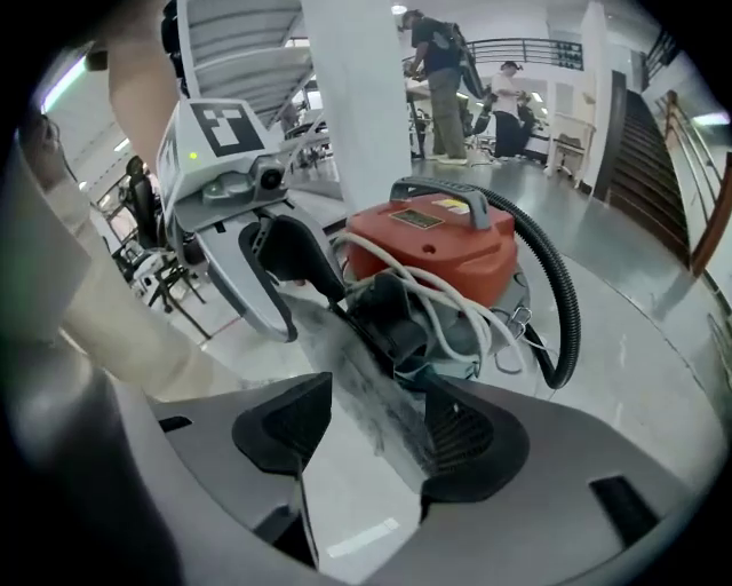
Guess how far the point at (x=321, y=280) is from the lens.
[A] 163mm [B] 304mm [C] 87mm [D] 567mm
[A]

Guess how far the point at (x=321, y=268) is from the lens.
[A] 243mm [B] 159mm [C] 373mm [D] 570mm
[B]

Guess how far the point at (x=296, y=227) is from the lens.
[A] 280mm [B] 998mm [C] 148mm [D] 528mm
[C]

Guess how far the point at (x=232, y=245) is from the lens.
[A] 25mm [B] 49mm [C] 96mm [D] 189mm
[C]

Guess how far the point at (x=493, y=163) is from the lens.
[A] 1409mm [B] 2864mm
[A]

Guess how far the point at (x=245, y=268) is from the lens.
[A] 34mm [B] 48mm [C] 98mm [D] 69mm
[C]

